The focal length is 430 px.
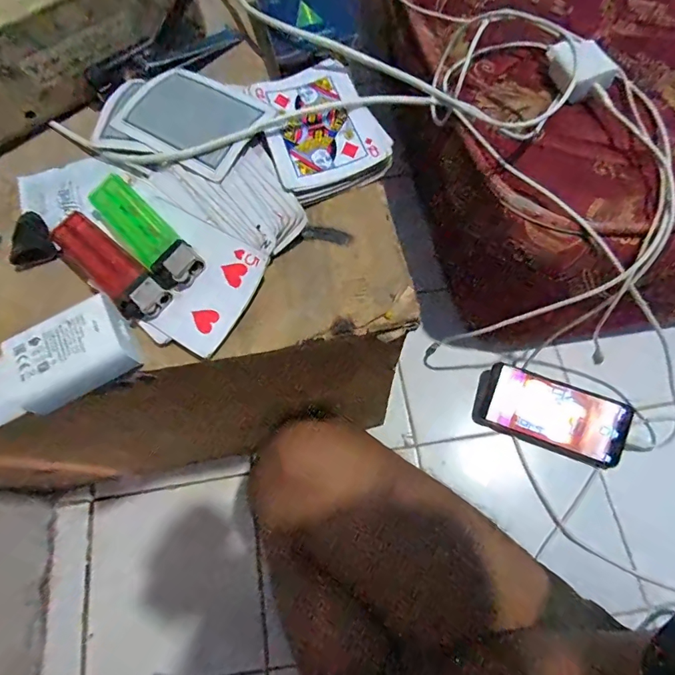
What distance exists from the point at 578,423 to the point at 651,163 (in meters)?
0.281

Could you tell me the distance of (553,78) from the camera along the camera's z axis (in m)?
0.446

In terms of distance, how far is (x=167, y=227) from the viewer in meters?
0.237

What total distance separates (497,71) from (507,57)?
0.071 ft

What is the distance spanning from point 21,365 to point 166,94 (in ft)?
0.608

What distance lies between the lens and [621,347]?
0.547 meters

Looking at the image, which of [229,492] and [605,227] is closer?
[605,227]

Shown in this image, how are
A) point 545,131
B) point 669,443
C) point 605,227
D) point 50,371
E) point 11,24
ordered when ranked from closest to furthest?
1. point 50,371
2. point 11,24
3. point 605,227
4. point 545,131
5. point 669,443

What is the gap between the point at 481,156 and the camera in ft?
1.346

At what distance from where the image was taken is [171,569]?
496mm

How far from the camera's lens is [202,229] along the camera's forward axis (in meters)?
0.236

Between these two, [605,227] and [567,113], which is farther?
[567,113]

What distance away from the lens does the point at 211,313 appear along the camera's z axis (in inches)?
8.84

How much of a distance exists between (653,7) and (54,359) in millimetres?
678

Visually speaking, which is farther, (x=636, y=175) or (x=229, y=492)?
(x=229, y=492)

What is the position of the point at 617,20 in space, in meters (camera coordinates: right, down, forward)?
(0.317, -0.359, 0.489)

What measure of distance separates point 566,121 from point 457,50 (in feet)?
0.599

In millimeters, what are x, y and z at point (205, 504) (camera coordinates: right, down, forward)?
(-161, 203, 524)

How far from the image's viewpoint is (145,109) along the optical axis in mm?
268

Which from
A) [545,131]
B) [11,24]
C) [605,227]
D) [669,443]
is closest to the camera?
[11,24]

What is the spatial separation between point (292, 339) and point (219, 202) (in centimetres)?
9.1

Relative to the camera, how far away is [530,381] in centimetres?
51.4

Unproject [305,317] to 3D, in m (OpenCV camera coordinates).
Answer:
(-0.017, -0.011, 0.227)
